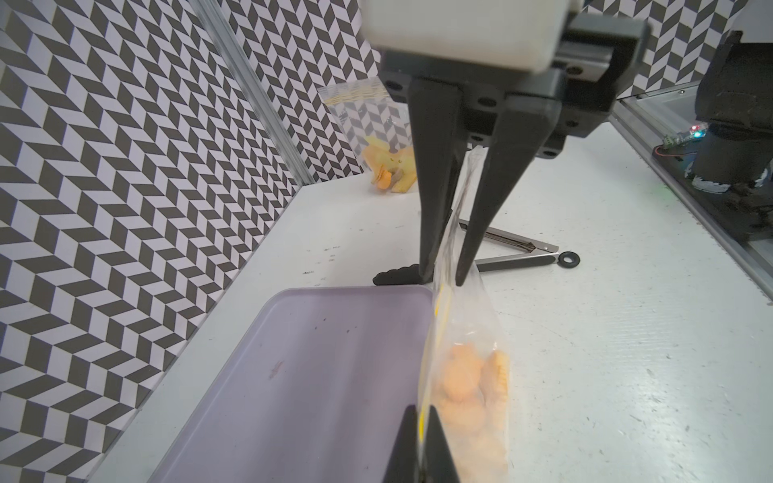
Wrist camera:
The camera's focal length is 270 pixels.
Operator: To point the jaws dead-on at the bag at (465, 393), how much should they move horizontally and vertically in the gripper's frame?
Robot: Right 53 millimeters and down 123 millimeters
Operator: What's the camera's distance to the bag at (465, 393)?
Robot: Approximately 241 millimeters
